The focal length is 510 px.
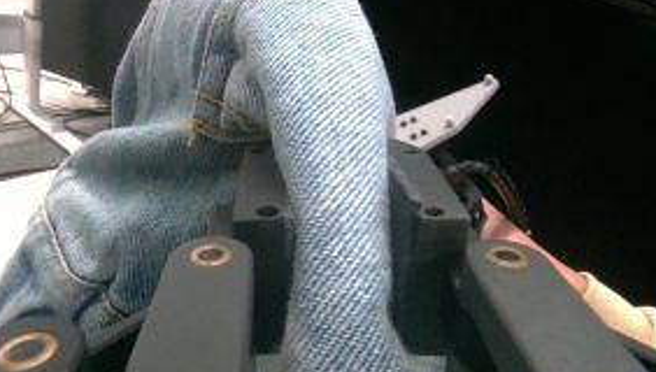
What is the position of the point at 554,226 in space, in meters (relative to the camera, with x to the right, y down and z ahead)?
(0.528, 0.096, 1.209)

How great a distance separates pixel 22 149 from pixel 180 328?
208.3 centimetres

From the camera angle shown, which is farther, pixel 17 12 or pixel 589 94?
pixel 17 12

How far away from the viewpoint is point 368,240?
8.5 cm

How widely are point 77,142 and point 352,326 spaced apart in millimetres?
2121

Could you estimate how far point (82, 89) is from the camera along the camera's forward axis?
7.670 ft

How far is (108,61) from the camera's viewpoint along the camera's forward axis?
1.926 metres

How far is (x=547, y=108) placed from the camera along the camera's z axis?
45.74 inches

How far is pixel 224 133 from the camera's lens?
0.361 feet

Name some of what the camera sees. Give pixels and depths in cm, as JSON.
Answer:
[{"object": "denim", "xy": [294, 124], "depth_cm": 8.9}]

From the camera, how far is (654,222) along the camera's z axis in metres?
1.076

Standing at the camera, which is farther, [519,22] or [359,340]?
[519,22]

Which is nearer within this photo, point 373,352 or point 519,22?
point 373,352

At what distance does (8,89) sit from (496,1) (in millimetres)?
1970

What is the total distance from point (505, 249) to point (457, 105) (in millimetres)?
261

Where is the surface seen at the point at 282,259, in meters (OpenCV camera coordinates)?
(-0.008, 0.012, 0.083)

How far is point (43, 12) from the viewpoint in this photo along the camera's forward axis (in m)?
1.815

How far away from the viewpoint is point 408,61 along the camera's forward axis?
136.0 centimetres
